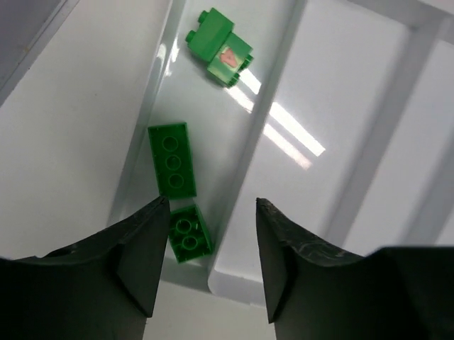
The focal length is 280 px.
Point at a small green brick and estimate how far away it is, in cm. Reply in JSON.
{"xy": [169, 141], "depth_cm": 22.9}
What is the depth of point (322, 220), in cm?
26.2
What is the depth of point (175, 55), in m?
0.224
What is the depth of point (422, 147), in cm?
25.0
